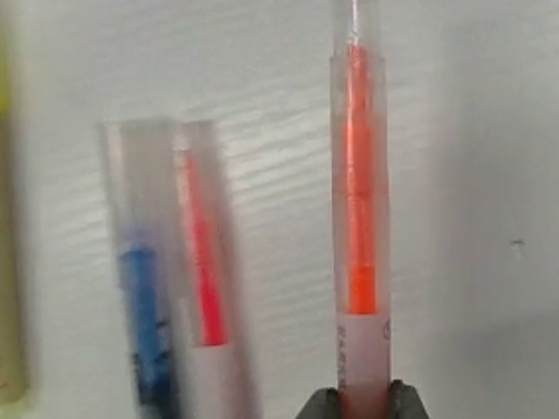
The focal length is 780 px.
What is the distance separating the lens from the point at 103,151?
0.659 feet

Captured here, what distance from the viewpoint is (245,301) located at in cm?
19.2

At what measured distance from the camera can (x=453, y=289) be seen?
0.575 ft

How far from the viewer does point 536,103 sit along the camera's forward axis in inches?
6.50

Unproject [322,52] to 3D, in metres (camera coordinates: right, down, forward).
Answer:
(0.010, -0.035, 0.180)

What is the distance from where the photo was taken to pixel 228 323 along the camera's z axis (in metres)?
0.192

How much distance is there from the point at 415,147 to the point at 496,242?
0.028m

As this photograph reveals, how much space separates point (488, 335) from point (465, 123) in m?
0.048

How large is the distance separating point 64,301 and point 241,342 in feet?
0.163

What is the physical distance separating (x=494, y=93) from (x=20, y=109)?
11.6cm

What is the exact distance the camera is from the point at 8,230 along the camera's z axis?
0.210 meters

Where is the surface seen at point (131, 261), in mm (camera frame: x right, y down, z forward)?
(-36, 13, 199)

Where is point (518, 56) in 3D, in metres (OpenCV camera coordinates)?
(0.051, -0.033, 0.166)

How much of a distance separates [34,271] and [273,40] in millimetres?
87

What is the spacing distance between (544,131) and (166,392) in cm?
11.1

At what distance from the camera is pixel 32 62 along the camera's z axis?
8.05 inches

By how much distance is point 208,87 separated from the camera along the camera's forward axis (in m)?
0.190

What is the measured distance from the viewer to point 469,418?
177 mm
